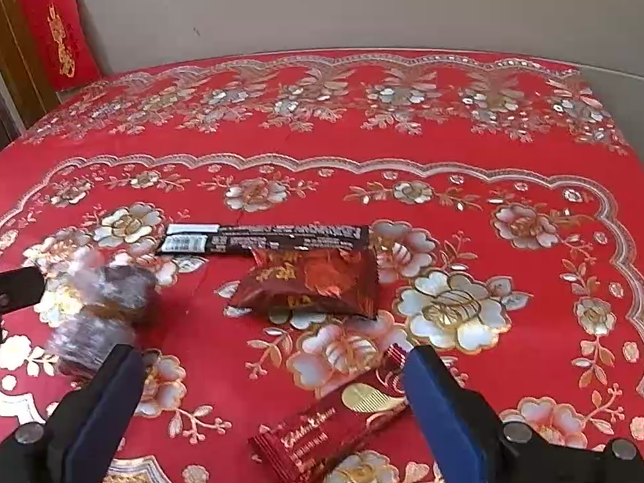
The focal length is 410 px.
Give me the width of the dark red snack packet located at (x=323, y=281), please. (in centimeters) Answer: 3.3 cm
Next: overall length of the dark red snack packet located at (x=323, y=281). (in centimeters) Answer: 7.4 cm
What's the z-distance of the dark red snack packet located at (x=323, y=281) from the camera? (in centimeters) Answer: 21.1 cm
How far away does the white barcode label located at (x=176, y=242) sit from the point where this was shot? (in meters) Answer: 0.278 m
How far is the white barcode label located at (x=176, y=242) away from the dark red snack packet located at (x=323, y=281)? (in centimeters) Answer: 11.7 cm
